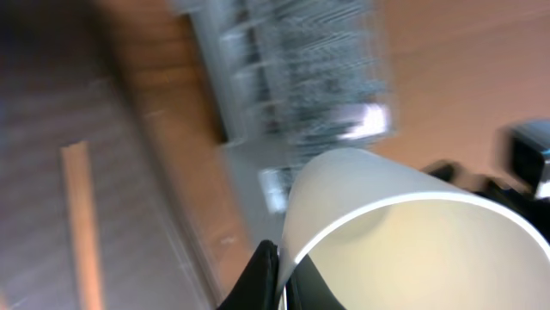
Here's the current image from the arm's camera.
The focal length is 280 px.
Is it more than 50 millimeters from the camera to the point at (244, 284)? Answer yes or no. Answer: Yes
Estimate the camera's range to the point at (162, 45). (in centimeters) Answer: 27.5 centimeters
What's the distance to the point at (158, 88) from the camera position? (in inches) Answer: 10.6 inches
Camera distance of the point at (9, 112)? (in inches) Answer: 7.0 inches
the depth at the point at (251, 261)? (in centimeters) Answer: 7.8 centimeters
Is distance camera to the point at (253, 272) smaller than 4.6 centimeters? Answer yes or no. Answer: No
